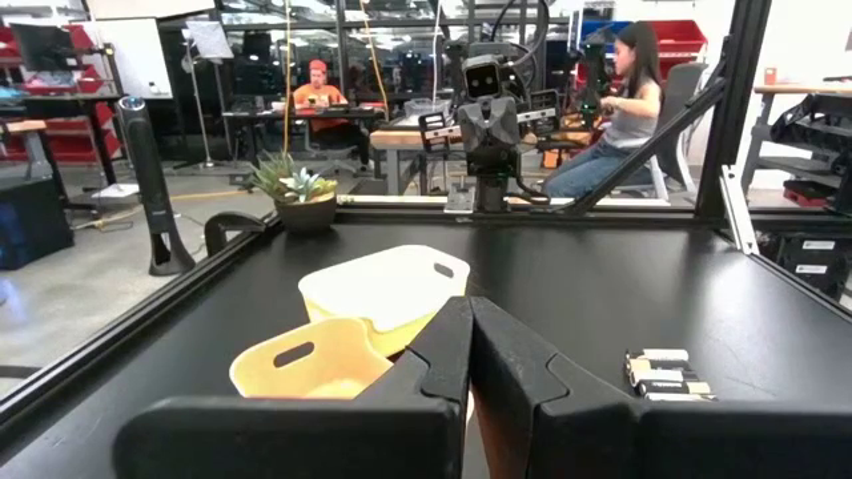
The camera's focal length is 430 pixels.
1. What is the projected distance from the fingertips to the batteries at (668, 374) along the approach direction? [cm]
19.7
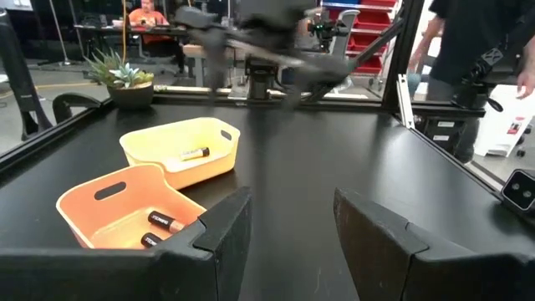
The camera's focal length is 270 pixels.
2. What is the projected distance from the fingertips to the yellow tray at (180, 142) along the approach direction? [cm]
32.9
